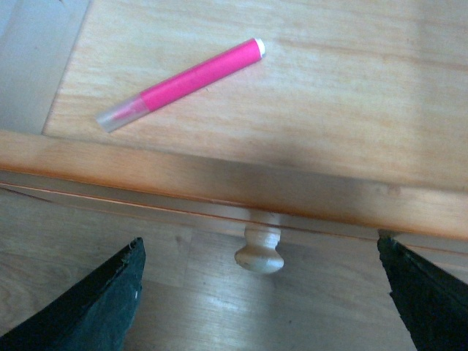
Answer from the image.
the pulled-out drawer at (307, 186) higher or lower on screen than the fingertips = Higher
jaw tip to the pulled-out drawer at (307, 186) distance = 29 millimetres
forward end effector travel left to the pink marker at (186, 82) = 135 millimetres
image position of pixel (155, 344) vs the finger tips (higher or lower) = Lower
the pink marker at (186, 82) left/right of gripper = Left
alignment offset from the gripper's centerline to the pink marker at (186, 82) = 42 millimetres to the left, 26 millimetres up
